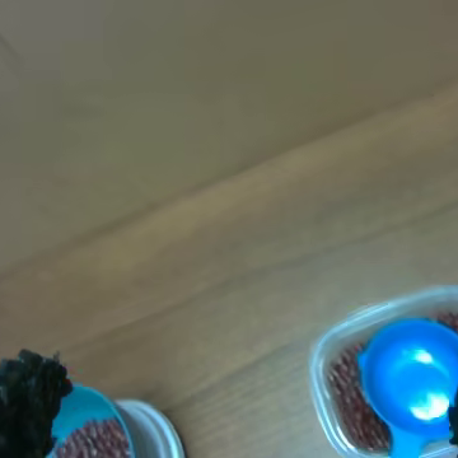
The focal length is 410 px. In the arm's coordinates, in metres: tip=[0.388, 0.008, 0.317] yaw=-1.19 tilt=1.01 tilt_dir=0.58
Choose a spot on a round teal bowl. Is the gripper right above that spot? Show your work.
Round teal bowl: at (85, 406)
Going straight down, the gripper lands at: (376, 455)
Offset right in the picture ≈ -0.261 m
Offset up in the picture ≈ 0.039 m
Picture right, in the arm's axes = (cos(yaw), sin(yaw)) = (cos(-1.19), sin(-1.19)) = (0.372, -0.928)
Picture up, in the arm's axes = (-sin(yaw), cos(yaw)) = (0.928, 0.372)
Move = offset right * picture right + offset up * picture up = -0.261 * (0.372, -0.928) + 0.039 * (0.928, 0.372) = (-0.061, 0.257) m
Target = tip + move = (0.388, 0.008) + (-0.061, 0.257) = (0.327, 0.265) m
Length of the move = sqrt((-0.061)^2 + 0.257^2) = 0.264 m
Lined up (within 0.02 m)? 0.264 >= 0.02, so no
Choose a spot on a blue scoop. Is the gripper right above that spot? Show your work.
Blue scoop: at (414, 358)
Going straight down, the gripper lands at: (376, 455)
Offset right in the picture ≈ 0.043 m
Offset up in the picture ≈ 0.071 m
Picture right, in the arm's axes = (cos(yaw), sin(yaw)) = (cos(-1.19), sin(-1.19)) = (0.372, -0.928)
Picture up, in the arm's axes = (-sin(yaw), cos(yaw)) = (0.928, 0.372)
Move = offset right * picture right + offset up * picture up = 0.043 * (0.372, -0.928) + 0.071 * (0.928, 0.372) = (0.082, -0.013) m
Target = tip + move = (0.388, 0.008) + (0.082, -0.013) = (0.470, -0.005) m
Length of the move = sqrt(0.082^2 + (-0.013)^2) = 0.083 m
Lined up (within 0.02 m)? 0.083 >= 0.02, so no
